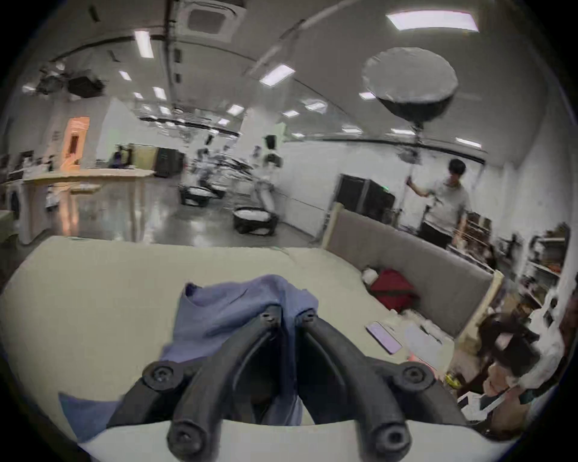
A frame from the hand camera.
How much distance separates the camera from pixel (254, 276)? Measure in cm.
Pixel (254, 276) sits about 74.0 centimeters away.

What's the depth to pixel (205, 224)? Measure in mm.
2483 millimeters.

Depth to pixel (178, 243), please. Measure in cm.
The camera is 170.3 centimeters from pixel (178, 243).

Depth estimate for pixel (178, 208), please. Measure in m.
Looks like 2.933 meters.

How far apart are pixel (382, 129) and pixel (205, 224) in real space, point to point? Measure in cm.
777.2 centimeters or so.

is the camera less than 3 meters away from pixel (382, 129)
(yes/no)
No

